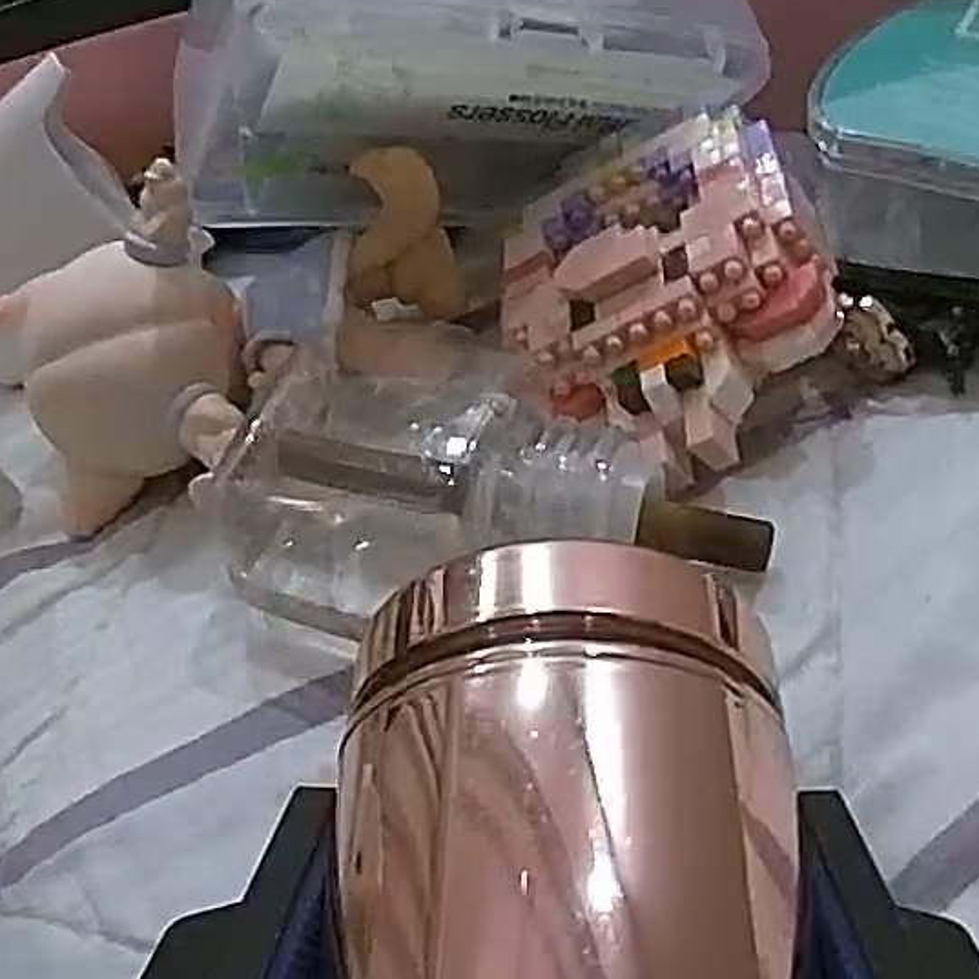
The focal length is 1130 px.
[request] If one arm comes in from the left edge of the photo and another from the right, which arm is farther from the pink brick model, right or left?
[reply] left
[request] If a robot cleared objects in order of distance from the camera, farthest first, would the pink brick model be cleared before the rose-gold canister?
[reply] yes
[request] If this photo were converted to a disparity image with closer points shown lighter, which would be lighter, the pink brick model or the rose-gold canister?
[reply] the rose-gold canister
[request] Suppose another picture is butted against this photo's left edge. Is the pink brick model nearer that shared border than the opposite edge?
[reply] no
